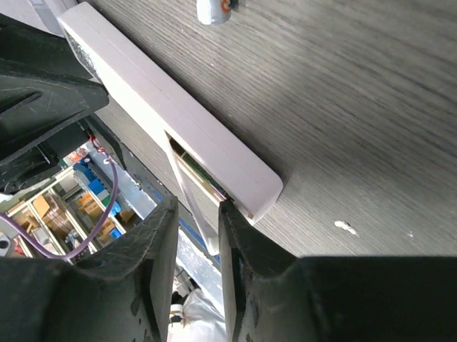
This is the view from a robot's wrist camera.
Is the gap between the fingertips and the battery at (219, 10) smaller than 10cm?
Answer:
yes
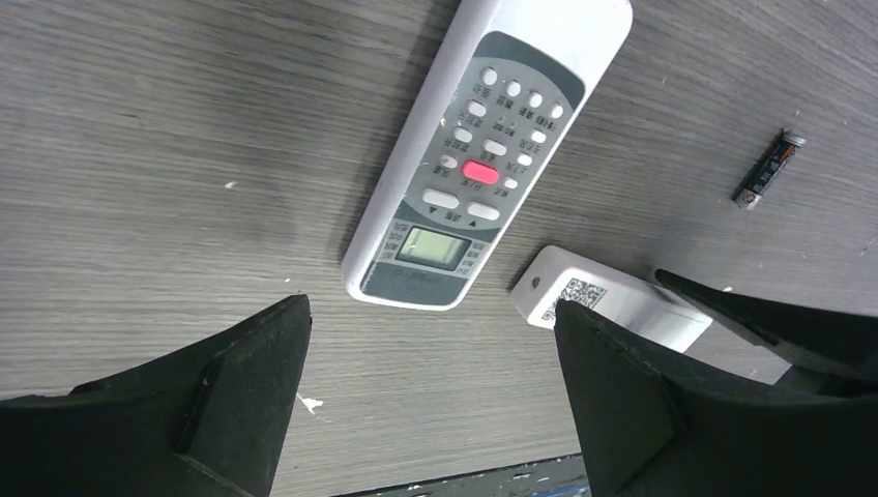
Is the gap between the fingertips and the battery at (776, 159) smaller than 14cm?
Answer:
no
